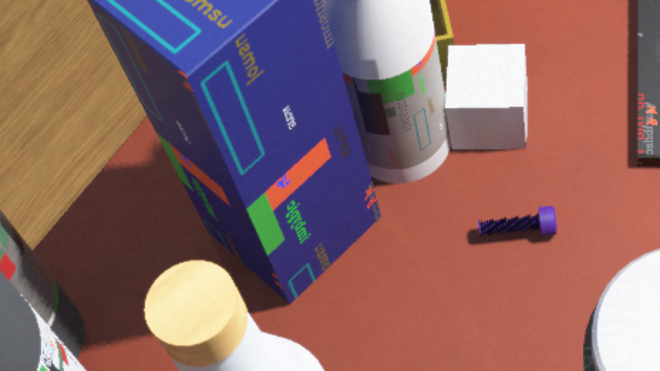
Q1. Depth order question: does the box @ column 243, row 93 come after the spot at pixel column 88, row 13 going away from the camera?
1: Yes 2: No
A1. 2

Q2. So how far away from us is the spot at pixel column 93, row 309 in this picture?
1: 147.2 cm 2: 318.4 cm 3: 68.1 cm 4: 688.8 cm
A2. 3

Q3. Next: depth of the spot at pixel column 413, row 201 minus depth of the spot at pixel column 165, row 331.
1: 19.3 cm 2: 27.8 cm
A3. 2

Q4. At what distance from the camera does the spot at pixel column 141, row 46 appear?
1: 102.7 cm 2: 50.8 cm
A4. 2

